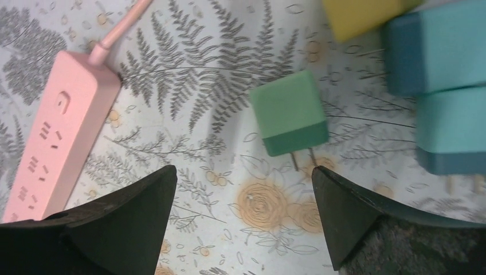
Prompt: Which way, left or right, would the pink power strip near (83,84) travel in the picture if someone kicked it straight away from the green plug? Answer in JSON.
Response: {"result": "left"}

Prompt: If the arm on the image's right takes whichever of the two is further right, which does it take, the green plug or the pink power strip? Answer in JSON.
Response: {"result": "the green plug"}

